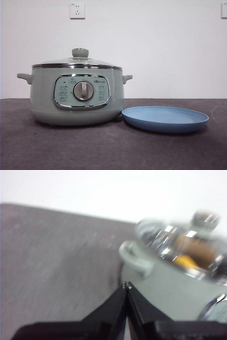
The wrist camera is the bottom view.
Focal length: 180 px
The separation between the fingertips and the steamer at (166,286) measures 14.8 cm.
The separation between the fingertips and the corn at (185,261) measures 29.2 cm.
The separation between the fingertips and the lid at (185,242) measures 32.1 cm.
